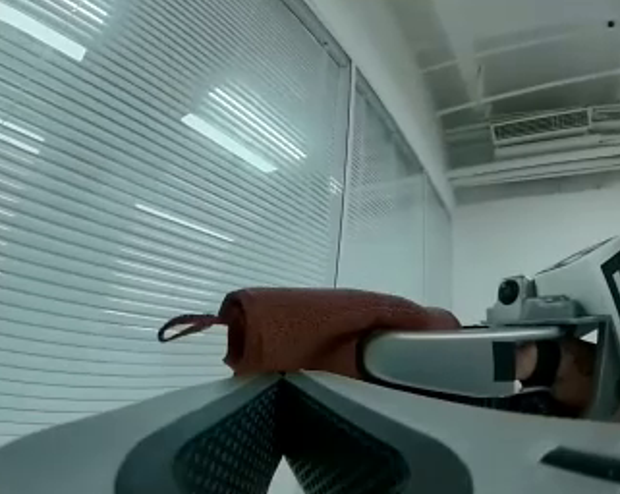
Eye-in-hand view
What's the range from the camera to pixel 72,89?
36.6 cm from the camera.
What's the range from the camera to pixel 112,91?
42.4 cm from the camera.
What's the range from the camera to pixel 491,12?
148.4 cm from the camera.
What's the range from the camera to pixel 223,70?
62.3 cm from the camera.
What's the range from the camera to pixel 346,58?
108.4 cm from the camera.
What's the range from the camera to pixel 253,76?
70.4 cm from the camera.
